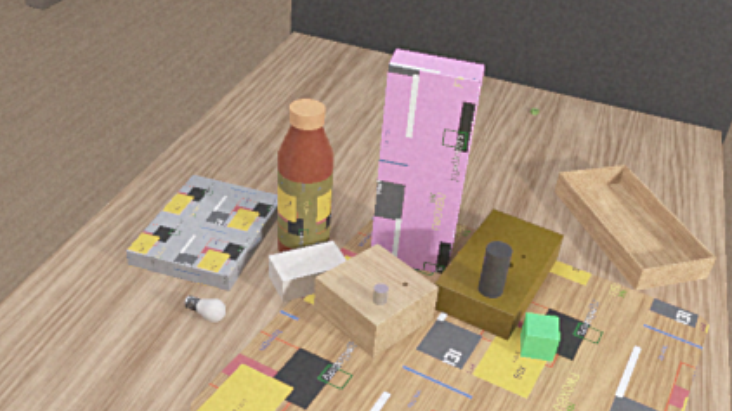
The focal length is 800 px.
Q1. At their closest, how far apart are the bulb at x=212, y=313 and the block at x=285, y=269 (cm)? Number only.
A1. 5.1

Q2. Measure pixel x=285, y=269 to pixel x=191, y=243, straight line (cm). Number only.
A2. 9.5

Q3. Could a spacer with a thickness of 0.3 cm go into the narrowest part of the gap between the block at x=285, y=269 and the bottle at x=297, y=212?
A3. yes

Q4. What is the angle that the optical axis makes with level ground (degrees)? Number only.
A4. 36

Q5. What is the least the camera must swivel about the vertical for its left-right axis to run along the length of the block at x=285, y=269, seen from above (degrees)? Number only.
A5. 25

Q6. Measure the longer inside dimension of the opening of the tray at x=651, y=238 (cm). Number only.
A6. 16.5

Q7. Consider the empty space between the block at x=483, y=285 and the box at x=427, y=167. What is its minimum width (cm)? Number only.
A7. 0.7

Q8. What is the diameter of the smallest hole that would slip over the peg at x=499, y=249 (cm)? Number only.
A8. 2.2

